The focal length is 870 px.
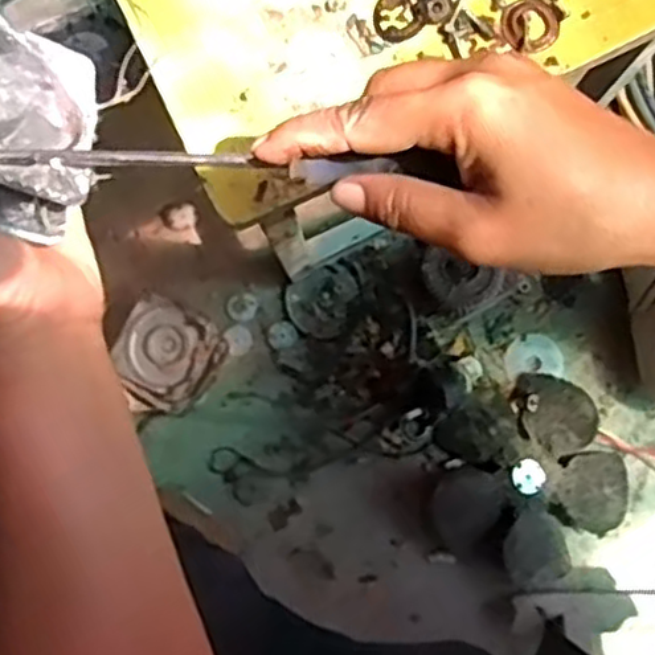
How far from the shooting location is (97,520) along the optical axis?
353mm

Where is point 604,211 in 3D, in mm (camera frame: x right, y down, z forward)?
(96, -40, 292)

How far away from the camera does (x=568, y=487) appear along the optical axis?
2.783 ft

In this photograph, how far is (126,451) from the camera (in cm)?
37.0

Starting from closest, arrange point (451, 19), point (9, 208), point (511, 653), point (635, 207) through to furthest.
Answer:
1. point (635, 207)
2. point (9, 208)
3. point (451, 19)
4. point (511, 653)

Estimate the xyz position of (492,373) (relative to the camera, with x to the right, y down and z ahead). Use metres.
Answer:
(0.168, 0.045, 0.882)

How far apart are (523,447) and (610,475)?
89mm

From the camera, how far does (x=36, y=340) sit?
0.343 meters

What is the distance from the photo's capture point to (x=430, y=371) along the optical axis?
83.1 centimetres

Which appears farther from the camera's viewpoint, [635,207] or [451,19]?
[451,19]

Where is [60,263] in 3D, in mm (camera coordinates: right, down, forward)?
(-106, -27, 356)

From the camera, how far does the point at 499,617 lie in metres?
0.821

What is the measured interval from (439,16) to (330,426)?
507 millimetres

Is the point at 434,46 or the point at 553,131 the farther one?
the point at 434,46

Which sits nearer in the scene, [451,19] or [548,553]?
[451,19]

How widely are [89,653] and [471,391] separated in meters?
0.574

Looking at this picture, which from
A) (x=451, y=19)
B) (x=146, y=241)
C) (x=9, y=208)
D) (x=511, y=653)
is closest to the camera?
(x=9, y=208)

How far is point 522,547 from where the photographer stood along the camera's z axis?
2.750ft

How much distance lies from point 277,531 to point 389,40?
1.834 feet

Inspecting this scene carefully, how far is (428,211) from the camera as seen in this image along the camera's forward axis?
1.018 ft

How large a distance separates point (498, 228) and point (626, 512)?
658 mm

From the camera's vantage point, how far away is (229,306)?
0.894 metres

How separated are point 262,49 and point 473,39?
12.0 centimetres
